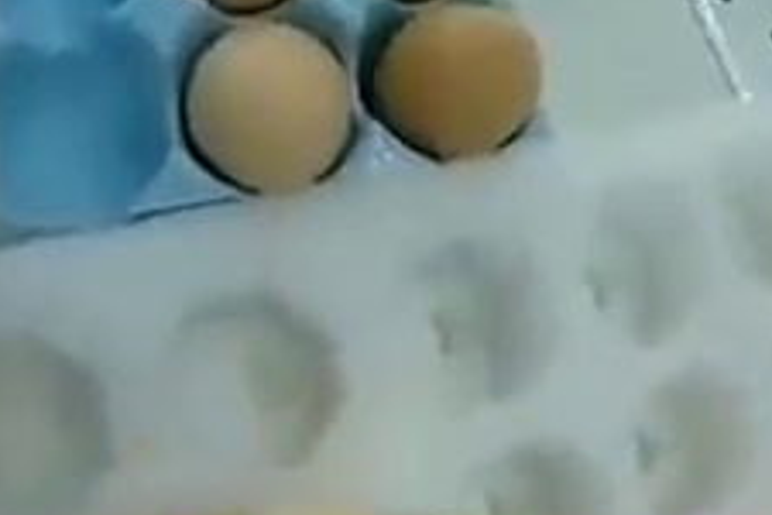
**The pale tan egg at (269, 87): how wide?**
3.8 centimeters.

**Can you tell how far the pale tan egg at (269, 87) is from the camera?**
16.2 centimeters.

